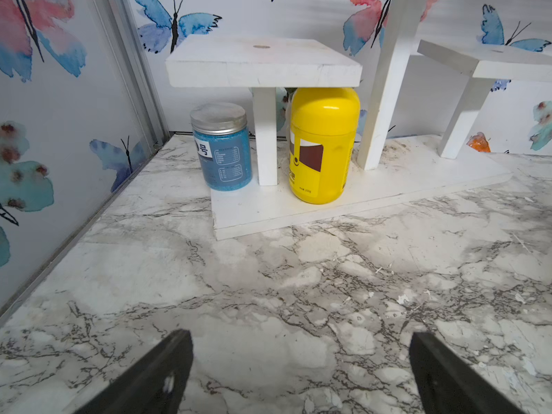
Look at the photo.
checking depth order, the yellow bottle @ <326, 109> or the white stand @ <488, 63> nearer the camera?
The yellow bottle.
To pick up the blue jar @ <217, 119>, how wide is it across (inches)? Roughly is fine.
2 inches.
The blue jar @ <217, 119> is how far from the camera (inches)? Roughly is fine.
10 inches.
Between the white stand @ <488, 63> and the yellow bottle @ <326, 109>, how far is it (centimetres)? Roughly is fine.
19 centimetres.
